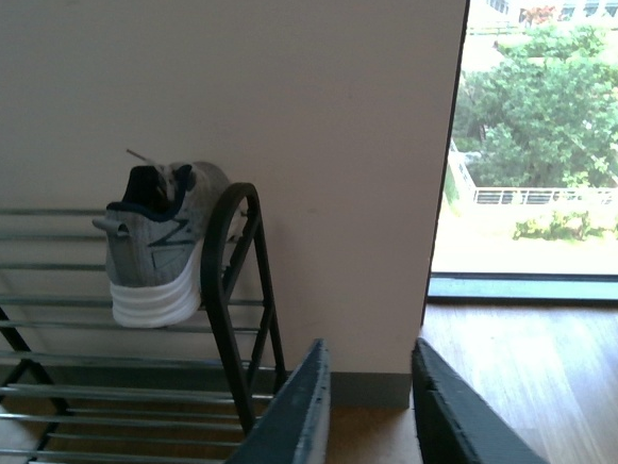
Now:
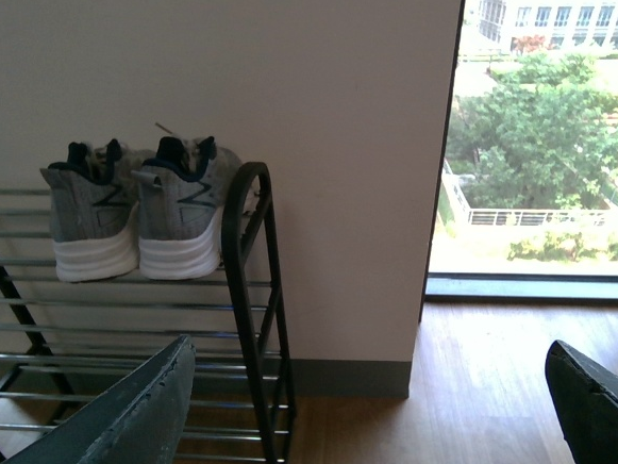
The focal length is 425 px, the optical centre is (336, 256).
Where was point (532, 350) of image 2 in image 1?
[537, 355]
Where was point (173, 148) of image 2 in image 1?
[146, 178]
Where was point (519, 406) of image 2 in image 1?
[523, 416]
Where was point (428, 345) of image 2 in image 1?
hidden
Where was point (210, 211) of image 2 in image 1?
[187, 249]
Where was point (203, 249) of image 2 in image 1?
[181, 292]
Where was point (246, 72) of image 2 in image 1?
[228, 86]
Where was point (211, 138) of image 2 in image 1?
[188, 166]
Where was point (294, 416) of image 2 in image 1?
hidden
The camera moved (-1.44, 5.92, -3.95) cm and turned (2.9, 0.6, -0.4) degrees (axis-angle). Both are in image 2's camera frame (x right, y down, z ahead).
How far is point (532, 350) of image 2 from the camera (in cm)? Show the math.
Same point in image 1: (537, 355)
Lens distortion: small
With the camera's turn undone = (537, 355) rotated by (-2.9, -0.6, 0.4) degrees = (533, 379)
Shift in y = 379 − 350 = 29 px
Pixels from centre = 379 − 256 = 123 px
Depth = (focal length × move down − pixels from centre × move ahead) ÷ shift = (425 × 5.92 − 123 × (-3.95)) ÷ 29 = (2516 − (-485.85)) ÷ 29 = 3001.85 ÷ 29 = 103.5 cm
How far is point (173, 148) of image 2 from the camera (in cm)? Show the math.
Same point in image 1: (146, 178)
Lens distortion: small
With the camera's turn undone = (146, 178) rotated by (-2.9, -0.6, 0.4) degrees = (143, 198)
Shift in y = 198 − 148 = 50 px
Pixels from centre = 198 − 256 = -58 px
Depth = (focal length × move down − pixels from centre × move ahead) ÷ shift = (425 × 5.92 − (-58) × (-3.95)) ÷ 50 = (2516 − 229.1) ÷ 50 = 2286.9 ÷ 50 = 45.7 cm
